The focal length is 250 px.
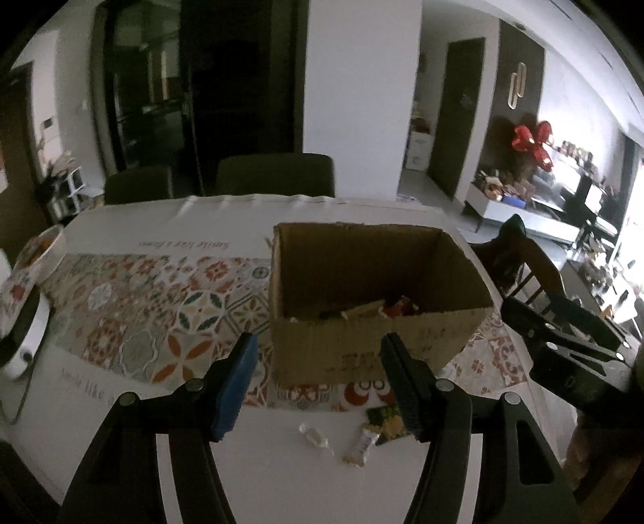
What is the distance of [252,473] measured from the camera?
0.676 ft

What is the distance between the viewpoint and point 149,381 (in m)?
0.27

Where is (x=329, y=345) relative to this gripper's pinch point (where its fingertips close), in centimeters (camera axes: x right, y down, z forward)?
(0.9, 3.0, 8.7)

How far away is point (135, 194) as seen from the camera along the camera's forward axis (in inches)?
26.71

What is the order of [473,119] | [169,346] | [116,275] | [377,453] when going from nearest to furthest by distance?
[377,453], [169,346], [116,275], [473,119]

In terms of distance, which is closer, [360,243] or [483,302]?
[483,302]

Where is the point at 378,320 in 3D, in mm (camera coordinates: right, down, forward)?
(48, 38, 196)

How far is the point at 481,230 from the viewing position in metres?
2.08

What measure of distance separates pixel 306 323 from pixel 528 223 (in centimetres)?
284.9

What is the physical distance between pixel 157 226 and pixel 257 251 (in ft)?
1.09

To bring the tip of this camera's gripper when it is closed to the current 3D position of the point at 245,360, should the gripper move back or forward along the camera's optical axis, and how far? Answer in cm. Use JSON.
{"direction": "back", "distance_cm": 3.4}

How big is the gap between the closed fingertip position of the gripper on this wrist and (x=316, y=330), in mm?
69

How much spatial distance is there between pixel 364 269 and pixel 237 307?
8.27 inches

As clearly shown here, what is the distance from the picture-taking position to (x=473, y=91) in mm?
1749

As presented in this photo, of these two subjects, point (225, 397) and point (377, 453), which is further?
point (377, 453)

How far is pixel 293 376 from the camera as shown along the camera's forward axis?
26.8 cm

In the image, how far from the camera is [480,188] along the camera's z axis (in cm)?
189.4

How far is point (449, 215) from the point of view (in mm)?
2263

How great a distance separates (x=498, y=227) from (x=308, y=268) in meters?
2.56

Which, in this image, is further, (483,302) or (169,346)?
(169,346)

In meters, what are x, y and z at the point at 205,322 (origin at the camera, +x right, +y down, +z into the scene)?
(-0.180, 0.076, 0.358)

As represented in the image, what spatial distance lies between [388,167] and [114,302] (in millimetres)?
1455

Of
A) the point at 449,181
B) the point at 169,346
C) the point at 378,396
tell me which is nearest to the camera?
the point at 378,396

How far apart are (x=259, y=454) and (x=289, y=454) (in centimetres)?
3.6

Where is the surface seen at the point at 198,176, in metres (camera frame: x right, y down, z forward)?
(-0.834, -0.674, 1.473)

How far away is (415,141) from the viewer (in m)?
2.92

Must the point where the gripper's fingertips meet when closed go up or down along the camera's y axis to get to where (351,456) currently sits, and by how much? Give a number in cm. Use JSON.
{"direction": "down", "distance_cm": 17.4}
